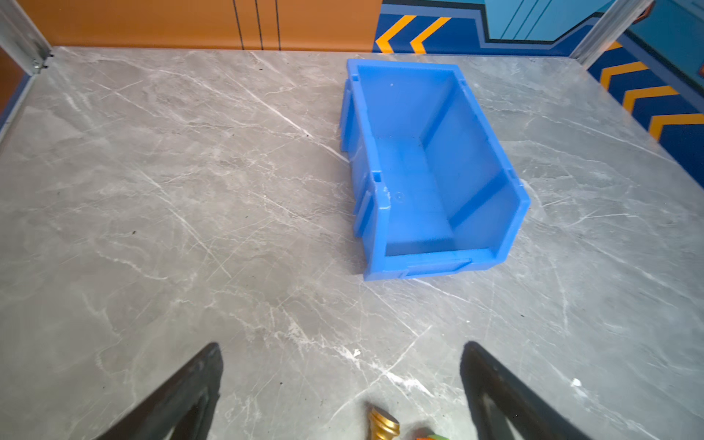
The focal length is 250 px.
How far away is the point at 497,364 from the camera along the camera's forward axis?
0.08m

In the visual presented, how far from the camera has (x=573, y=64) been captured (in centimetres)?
62.2

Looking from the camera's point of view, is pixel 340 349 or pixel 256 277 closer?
pixel 340 349

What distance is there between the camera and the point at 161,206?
0.988 feet

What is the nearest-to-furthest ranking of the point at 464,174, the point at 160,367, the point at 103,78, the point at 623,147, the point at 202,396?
the point at 202,396, the point at 160,367, the point at 464,174, the point at 103,78, the point at 623,147

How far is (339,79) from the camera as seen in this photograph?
0.46m

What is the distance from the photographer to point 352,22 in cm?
50.2

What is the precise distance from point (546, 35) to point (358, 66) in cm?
63.1

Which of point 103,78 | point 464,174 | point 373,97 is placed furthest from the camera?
point 103,78

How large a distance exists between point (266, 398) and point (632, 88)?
955mm

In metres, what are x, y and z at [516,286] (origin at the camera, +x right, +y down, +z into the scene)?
(0.221, 0.085, 0.316)

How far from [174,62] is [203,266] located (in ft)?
1.19

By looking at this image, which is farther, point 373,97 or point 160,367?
point 373,97

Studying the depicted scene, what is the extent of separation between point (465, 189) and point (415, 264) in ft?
0.42

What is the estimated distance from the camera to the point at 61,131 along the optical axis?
33.1cm

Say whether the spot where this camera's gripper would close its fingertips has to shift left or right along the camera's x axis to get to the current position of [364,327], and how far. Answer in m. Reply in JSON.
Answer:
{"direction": "right", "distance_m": 0.022}

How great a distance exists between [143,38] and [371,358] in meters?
0.62

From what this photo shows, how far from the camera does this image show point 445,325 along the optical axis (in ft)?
0.92

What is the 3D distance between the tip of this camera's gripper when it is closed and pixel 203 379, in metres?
0.05

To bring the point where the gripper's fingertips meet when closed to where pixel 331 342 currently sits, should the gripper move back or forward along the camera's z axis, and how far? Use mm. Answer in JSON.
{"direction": "forward", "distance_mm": 163}

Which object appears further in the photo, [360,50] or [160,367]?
[360,50]

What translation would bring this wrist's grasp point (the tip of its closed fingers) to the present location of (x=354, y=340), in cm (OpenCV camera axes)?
(1.1, 7.1, 16.6)

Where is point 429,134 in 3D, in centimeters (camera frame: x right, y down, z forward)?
(13.2, -12.1, 38.8)

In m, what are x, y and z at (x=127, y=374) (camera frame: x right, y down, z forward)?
(-0.196, 0.134, 0.222)

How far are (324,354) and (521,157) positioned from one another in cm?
44.2

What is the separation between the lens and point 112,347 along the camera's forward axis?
230mm

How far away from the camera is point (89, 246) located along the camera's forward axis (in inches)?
10.58
